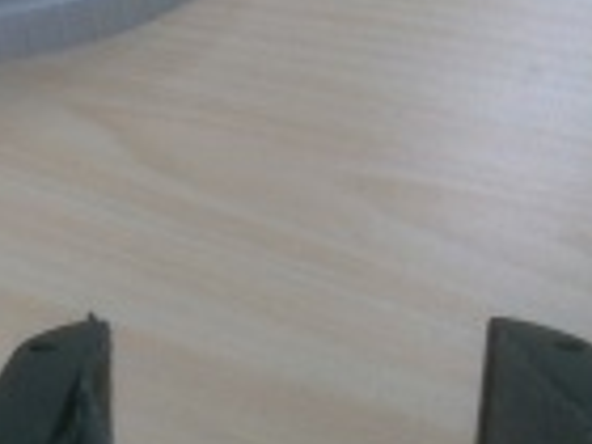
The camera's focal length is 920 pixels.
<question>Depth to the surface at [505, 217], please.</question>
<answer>The depth is 0.217 m.</answer>
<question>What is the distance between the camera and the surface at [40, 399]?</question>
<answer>The camera is 0.082 m from the surface at [40, 399].</answer>
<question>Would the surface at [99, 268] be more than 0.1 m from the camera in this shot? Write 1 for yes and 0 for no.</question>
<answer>1</answer>
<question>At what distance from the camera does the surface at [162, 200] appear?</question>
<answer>0.227 m or so.</answer>
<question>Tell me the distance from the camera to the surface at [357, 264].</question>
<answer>It's 0.208 m away.</answer>
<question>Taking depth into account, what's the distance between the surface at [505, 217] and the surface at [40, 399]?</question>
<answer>I get 0.153 m.</answer>
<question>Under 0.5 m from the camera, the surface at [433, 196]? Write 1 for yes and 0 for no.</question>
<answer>1</answer>
